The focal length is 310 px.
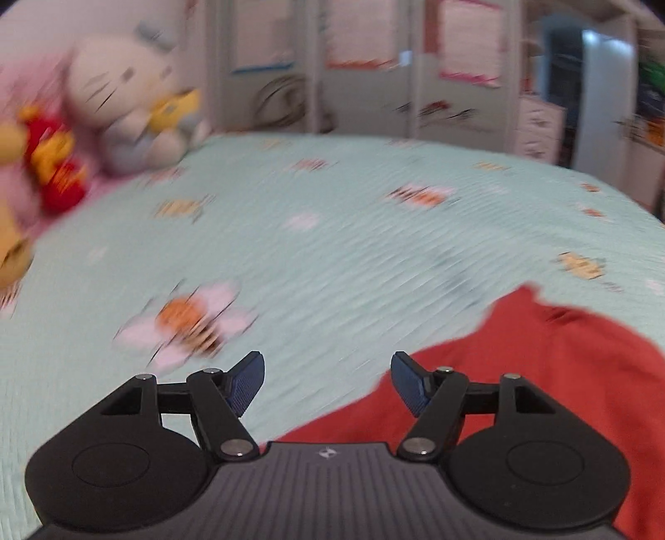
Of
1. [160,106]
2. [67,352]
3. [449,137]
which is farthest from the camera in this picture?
[449,137]

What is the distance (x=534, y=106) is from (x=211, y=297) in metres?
2.313

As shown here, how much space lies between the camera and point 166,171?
77.3cm

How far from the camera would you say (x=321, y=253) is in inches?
15.13

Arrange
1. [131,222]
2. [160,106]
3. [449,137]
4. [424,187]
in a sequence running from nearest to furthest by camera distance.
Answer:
1. [131,222]
2. [424,187]
3. [160,106]
4. [449,137]

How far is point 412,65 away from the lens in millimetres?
1562

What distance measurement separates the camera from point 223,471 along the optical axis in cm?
4.8

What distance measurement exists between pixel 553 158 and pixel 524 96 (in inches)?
20.17

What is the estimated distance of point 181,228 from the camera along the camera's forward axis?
449 mm

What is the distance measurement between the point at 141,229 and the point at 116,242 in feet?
0.171

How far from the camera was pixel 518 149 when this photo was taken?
1723mm

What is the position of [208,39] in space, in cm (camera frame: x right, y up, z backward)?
(-82.2, 167.3, -152.5)

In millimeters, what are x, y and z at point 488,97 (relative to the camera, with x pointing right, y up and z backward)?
(1066, 1223, -1574)

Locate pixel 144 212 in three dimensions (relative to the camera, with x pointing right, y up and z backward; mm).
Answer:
(-354, 136, -516)

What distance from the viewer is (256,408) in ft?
0.687

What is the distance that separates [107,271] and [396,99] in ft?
6.426

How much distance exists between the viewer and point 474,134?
174.8cm

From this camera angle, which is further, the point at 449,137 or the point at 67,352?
the point at 449,137

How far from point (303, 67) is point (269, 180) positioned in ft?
5.117

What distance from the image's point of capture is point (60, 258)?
1.264ft

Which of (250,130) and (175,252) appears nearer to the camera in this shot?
(175,252)

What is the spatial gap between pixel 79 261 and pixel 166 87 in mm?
749

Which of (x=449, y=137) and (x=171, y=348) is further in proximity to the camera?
(x=449, y=137)
